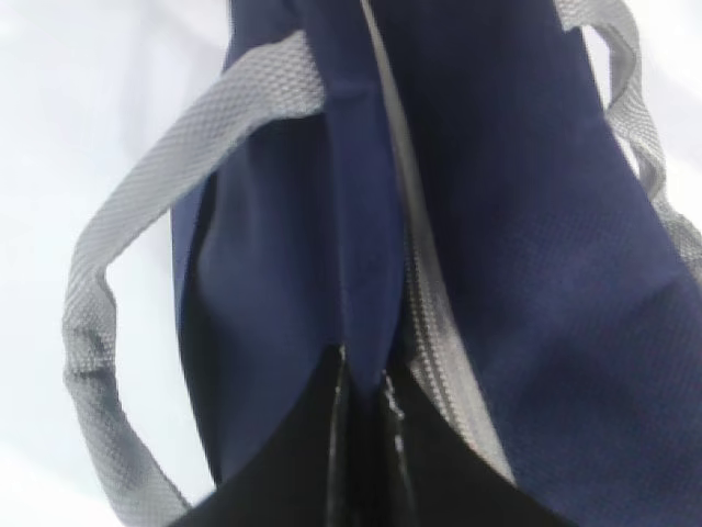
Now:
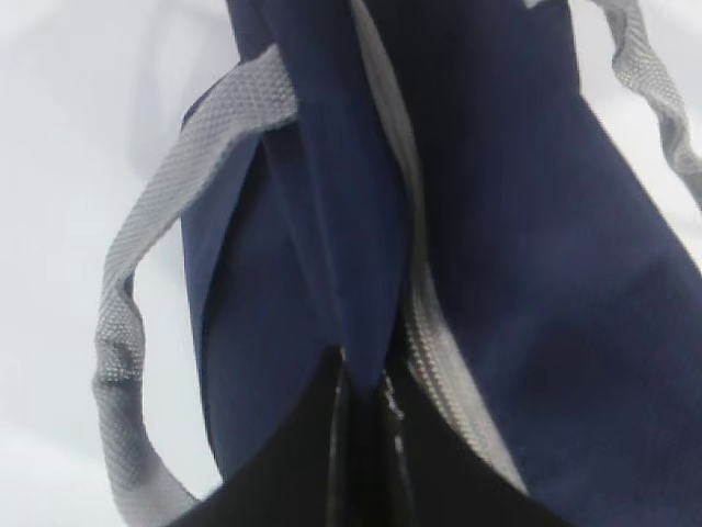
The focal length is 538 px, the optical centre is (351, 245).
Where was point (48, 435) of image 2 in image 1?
[36, 466]
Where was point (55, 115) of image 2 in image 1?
[58, 146]
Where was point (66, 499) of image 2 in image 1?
out of view
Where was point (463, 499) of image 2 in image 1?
on the gripper
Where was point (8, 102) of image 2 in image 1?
[12, 133]
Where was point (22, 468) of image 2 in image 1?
[9, 500]
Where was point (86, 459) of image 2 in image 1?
[73, 492]
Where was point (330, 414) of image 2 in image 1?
on the gripper
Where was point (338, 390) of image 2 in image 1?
on the gripper
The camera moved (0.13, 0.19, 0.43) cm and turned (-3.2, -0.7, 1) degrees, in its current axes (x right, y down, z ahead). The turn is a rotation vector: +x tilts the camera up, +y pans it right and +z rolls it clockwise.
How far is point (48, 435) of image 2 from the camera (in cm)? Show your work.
Match in image 1: (36, 466)
Lens distortion: small
Corrected for the turn = (36, 466) rotated by (3.2, 0.7, -1) degrees = (55, 435)
Parallax in x = 55 - 48 = 7 px, too small to triangulate
Depth by eye ~ 30.0 cm
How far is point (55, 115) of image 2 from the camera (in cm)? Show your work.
Match in image 1: (58, 146)
Lens distortion: small
Corrected for the turn = (58, 146) rotated by (3.2, 0.7, -1) degrees = (61, 120)
Parallax in x = 61 - 55 = 6 px, too small to triangulate
Depth by eye ~ 32.2 cm
